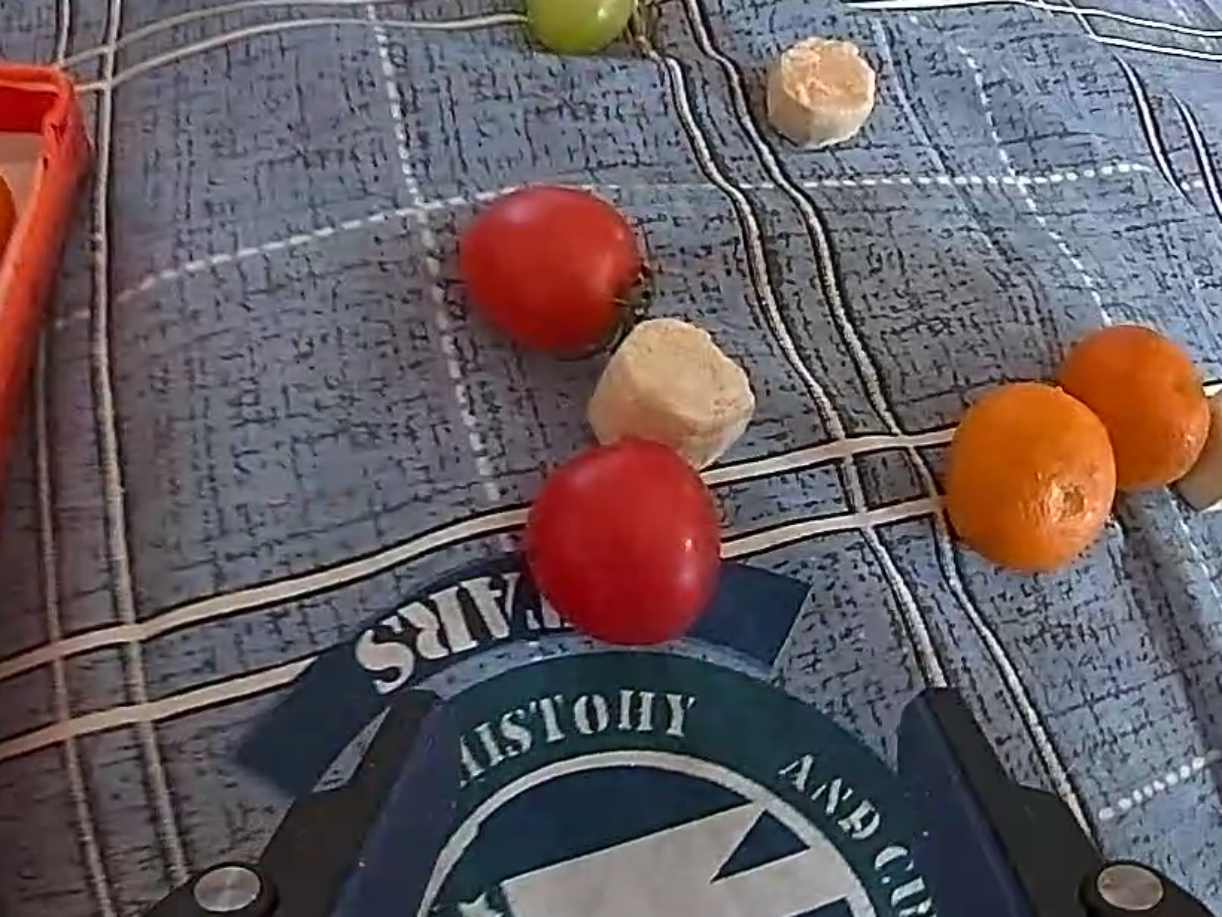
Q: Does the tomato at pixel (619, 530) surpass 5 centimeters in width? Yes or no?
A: No
